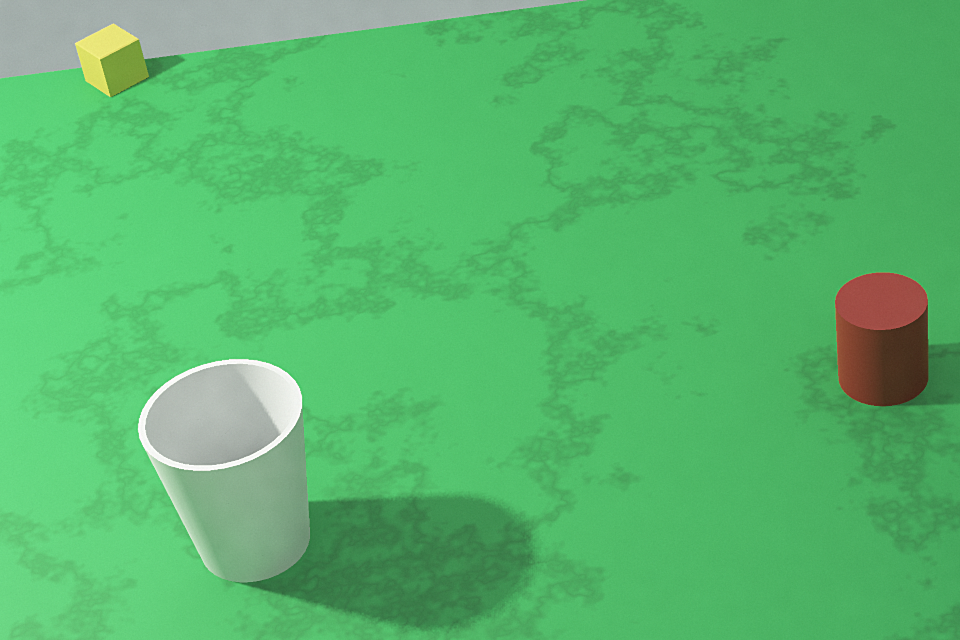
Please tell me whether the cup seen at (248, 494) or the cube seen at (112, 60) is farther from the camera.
cube
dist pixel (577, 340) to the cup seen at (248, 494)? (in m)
0.217
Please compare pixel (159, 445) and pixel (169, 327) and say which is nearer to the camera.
pixel (159, 445)
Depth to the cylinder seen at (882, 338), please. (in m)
1.028
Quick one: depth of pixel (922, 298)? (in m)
1.039
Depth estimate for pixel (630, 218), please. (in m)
1.194
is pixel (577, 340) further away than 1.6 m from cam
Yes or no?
No
